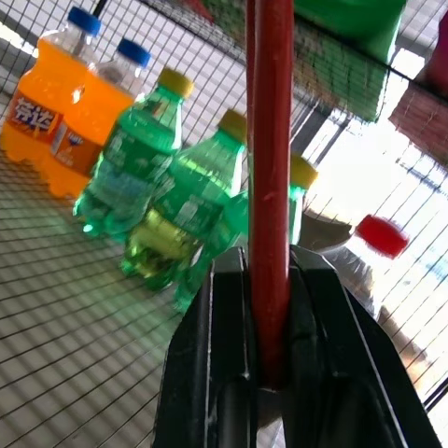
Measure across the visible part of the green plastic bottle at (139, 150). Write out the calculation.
True span ~ 15.6 cm
Opposite edges: (98, 234), (179, 73)
Span in pixels = sqrt((179 - 98)**2 + (234 - 73)**2) = 180 px
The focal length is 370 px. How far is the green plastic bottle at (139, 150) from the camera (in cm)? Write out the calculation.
Depth = focal length * true span / span in pixels = 370 * 15.6 / 180 = 32.1 cm
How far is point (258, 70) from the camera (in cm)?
6.6
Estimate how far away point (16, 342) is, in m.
0.19
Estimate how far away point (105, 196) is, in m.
0.32
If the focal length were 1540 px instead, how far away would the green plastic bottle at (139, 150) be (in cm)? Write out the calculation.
Depth = focal length * true span / span in pixels = 1540 * 15.6 / 180 = 133.5 cm
